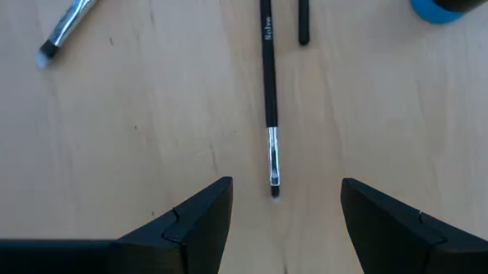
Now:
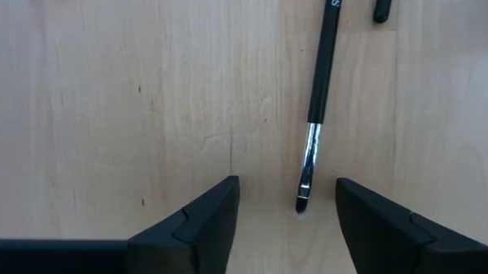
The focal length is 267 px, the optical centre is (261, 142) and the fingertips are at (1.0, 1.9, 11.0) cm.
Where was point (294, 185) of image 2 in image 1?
[267, 177]
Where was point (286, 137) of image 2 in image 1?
[254, 142]
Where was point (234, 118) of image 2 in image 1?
[211, 136]
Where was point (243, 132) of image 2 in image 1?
[220, 144]
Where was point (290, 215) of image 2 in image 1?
[268, 201]
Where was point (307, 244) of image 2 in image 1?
[287, 222]
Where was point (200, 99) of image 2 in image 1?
[183, 127]
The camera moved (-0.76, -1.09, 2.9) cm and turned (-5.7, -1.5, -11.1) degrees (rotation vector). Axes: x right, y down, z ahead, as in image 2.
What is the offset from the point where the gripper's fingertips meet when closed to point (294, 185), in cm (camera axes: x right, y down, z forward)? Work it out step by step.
In image 1: (267, 177)
Lens distortion: small
With the camera's turn undone = (267, 177) rotated by (5.7, 1.5, 11.1) degrees = (270, 152)
Disparity in y = 152 - 185 = -33 px
Pixels from centre = 152 - 142 = 10 px
Depth = (focal length * move down - pixels from centre * move ahead) / disparity = (267 * (-1.09) - 10 * 2.9) / (-33) = (-291.03 - 29) / (-33) = -320.03 / (-33) = 9.7 cm
Right of the camera = (x - centre x) * depth / focal length = (294 - 261) * 9.7 / 267 = 1.2 cm
Down from the camera = (y - centre y) * depth / focal length = (185 - 142) * 9.7 / 267 = 1.6 cm
From the fingertips = (right, down, depth) - fingertips = (1.2, 1.6, 9.7) - (1.0, 1.9, 11.0) = (0.2, -0.3, -1.3) cm
Would closing now pinch that exact spot? yes
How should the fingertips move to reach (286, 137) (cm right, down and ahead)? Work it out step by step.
In image 1: (254, 142)
Lens distortion: small
With the camera's turn undone = (254, 142) rotated by (5.7, 1.5, 11.1) degrees = (264, 115)
Disparity in x = 264 - 286 = -22 px
Pixels from centre = 264 - 261 = 3 px
Depth = (focal length * move right - pixels from centre * move ahead) / disparity = (267 * (-0.76) - 3 * 2.9) / (-22) = (-202.92 - 8.7) / (-22) = -211.62 / (-22) = 9.6 cm
Right of the camera = (x - centre x) * depth / focal length = (286 - 261) * 9.6 / 267 = 0.9 cm
Down from the camera = (y - centre y) * depth / focal length = (137 - 142) * 9.6 / 267 = -0.2 cm
From the fingertips = (right, down, depth) - fingertips = (0.9, -0.2, 9.6) - (1.0, 1.9, 11.0) = (-0.1, -2.1, -1.4) cm
Would closing now pinch that exact spot? no
